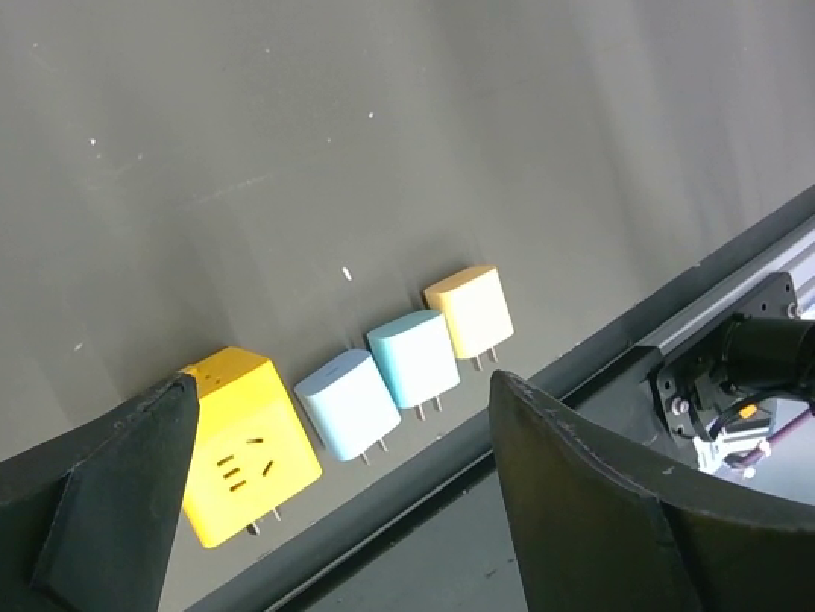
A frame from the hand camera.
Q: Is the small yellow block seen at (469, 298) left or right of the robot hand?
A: It's right for the small yellow block seen at (469, 298).
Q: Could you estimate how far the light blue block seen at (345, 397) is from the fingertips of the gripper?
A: That's about 15.5cm.
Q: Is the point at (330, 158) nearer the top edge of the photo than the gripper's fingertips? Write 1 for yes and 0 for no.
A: 1.
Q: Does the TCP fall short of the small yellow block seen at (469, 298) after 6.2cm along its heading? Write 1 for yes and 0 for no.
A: 1
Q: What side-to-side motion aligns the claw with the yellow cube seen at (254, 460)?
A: Close to 3.6cm left.
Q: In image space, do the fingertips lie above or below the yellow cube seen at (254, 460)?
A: In the photo, the fingertips are above the yellow cube seen at (254, 460).
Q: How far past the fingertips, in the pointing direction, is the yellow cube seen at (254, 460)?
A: About 3.0cm along the axis.
